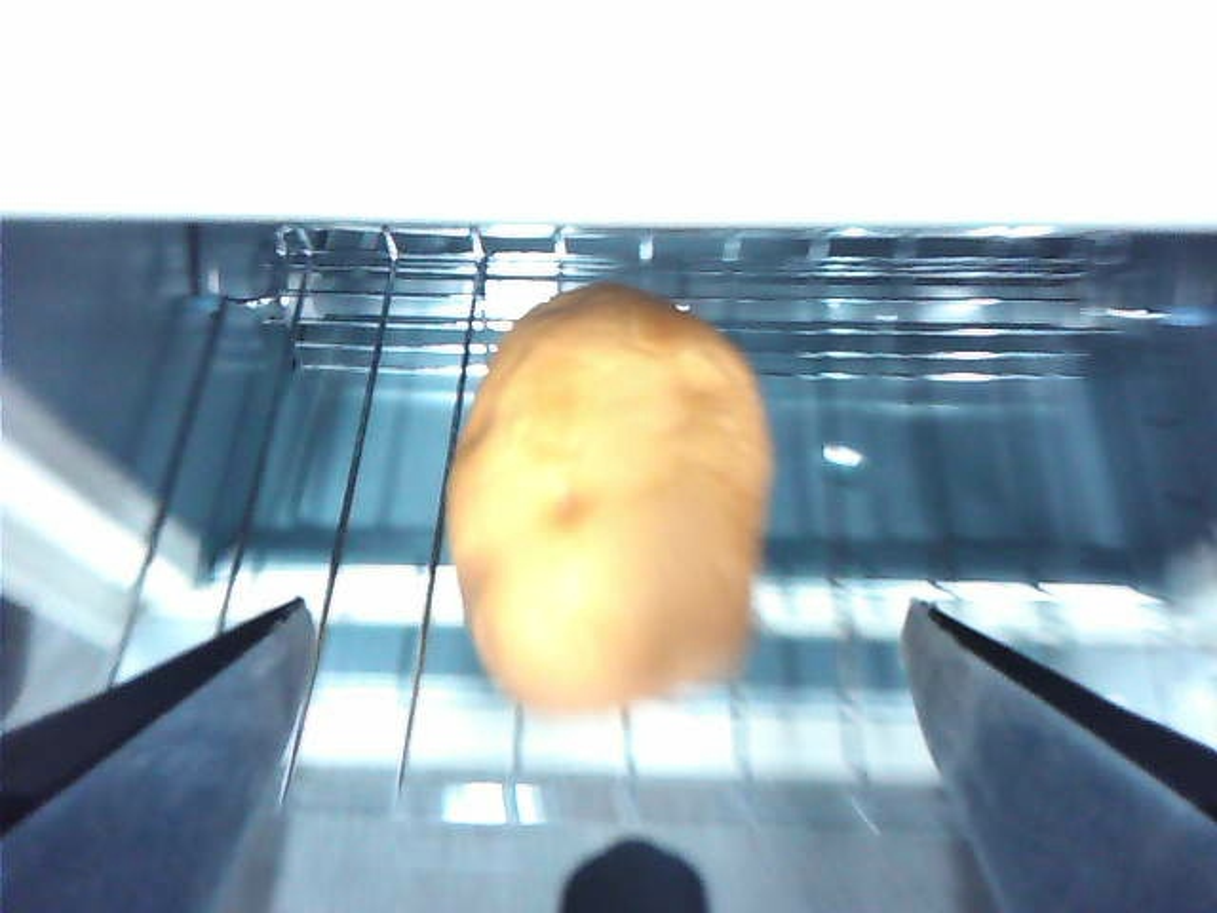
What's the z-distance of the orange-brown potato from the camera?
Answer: Approx. 151mm
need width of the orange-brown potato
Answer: Approx. 61mm
